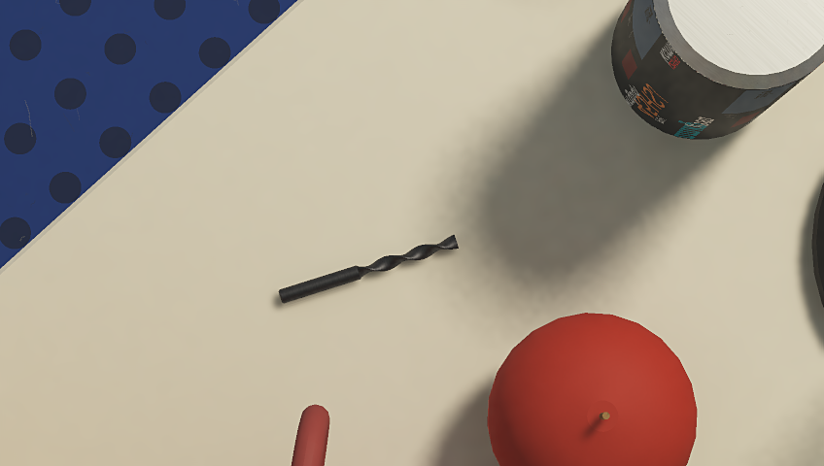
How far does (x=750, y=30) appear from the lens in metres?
0.674

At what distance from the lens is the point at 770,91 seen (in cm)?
68.5

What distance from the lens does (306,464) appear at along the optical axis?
2.255 ft

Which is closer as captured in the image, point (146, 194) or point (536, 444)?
point (536, 444)

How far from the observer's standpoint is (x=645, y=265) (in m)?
0.788

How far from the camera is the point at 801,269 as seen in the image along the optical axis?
2.590ft

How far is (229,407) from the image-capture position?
30.67 inches

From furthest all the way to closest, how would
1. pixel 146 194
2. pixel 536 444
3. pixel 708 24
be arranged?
pixel 146 194 > pixel 536 444 > pixel 708 24

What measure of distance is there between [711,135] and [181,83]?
0.916 metres

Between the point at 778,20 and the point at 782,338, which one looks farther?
the point at 782,338

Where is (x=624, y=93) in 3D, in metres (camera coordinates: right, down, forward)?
(0.080, -0.053, 0.785)

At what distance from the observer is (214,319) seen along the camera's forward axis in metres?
0.782

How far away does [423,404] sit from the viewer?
781 mm

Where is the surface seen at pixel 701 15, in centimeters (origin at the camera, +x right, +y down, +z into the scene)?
(9.4, -7.1, 67.4)

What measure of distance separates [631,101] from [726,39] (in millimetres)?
111

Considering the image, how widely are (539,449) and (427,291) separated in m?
0.094

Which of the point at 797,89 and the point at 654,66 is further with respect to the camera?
the point at 797,89

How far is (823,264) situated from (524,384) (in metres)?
0.133

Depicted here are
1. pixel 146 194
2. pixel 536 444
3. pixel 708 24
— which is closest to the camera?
pixel 708 24

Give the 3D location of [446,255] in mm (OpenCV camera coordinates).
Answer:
(13, 9, 787)

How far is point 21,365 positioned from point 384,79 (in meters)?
0.174

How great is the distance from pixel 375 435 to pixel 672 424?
120 millimetres

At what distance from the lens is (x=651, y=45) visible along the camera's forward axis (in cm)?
70.2
